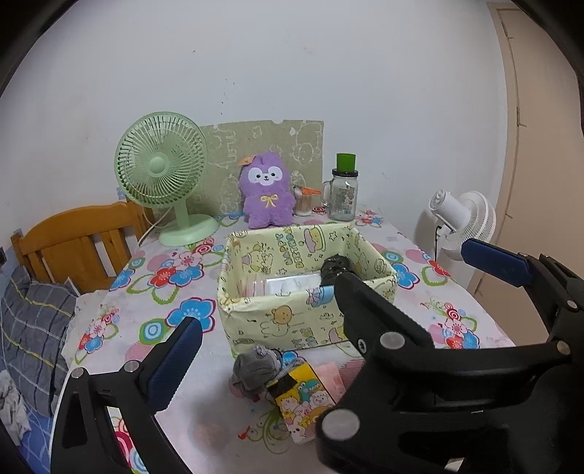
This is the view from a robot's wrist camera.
**dist pixel (259,238) to pixel (327,75)? Give it in centimeters.**
Around 57 centimeters.

**dist pixel (444,261) to pixel (386,312)? Give it in centimeters.**
Around 124 centimeters.

**dist pixel (417,415) to pixel (369,85)? Give it in centimeters.**
Around 81 centimeters.

**I want to know how far pixel (444,261) is from the camera. Give it in centimeters.**
102 centimeters, roughly.

**How far off is pixel (259,238) from whoever took this picture? Give it in centimeters.**
Close to 34 centimeters.

**Depth of pixel (417,415) from the viewer? Give it in centimeters.**
About 4 centimeters from the camera.

**Along the viewing direction, how far away is pixel (386,312)? Give it in centimeters.**
Roughly 7 centimeters.

**What depth would a depth sensor at the camera report for pixel (327,75)? Give it in centimeters.**
It's about 52 centimeters away.

